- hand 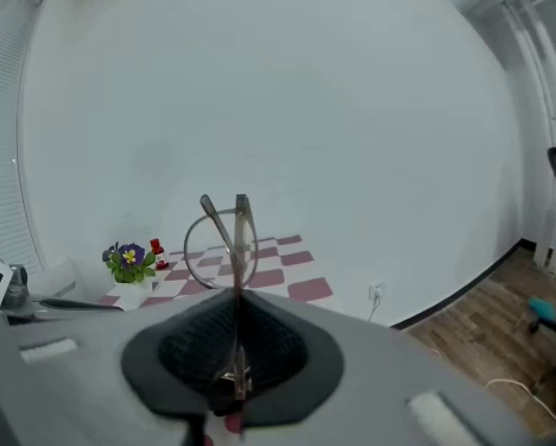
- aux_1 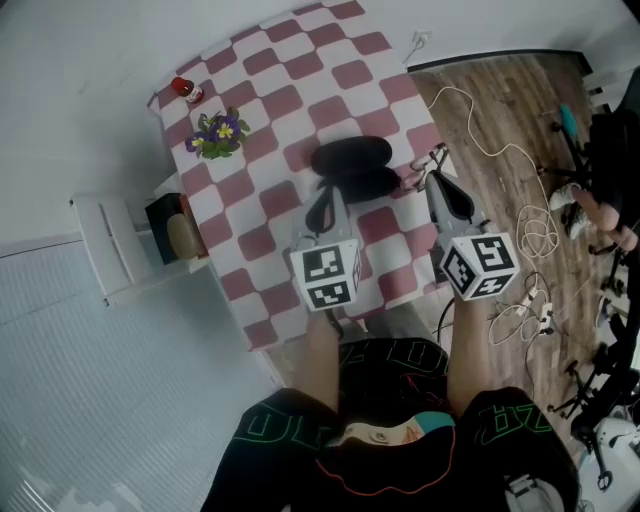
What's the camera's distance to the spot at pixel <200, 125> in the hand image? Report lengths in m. Around 0.56 m.
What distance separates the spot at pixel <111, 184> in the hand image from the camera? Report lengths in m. The depth is 0.56 m.
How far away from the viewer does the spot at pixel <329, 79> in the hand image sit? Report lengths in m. 0.58 m.
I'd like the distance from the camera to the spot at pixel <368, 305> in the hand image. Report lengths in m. 0.85 m, roughly.
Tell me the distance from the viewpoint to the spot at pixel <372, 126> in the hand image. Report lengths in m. Maybe 0.64 m.
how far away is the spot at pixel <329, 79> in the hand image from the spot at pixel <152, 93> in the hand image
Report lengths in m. Close to 0.71 m.
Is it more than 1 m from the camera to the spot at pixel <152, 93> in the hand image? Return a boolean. false
